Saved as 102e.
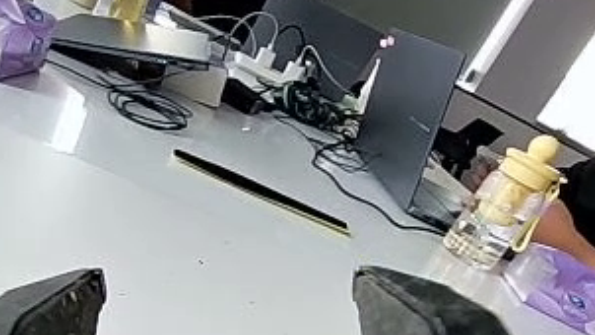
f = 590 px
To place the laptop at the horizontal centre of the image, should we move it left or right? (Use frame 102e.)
Left.
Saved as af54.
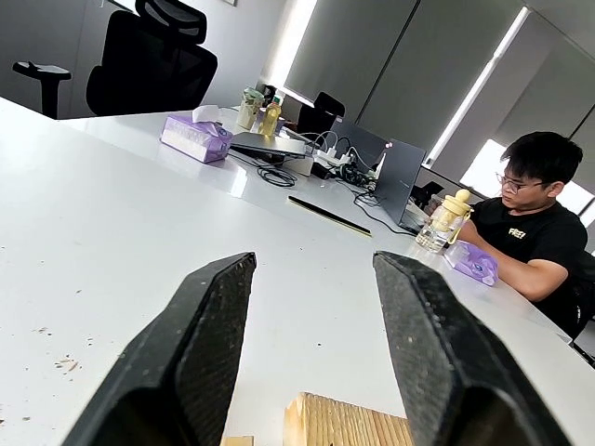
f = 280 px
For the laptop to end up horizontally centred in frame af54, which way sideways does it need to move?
Left.
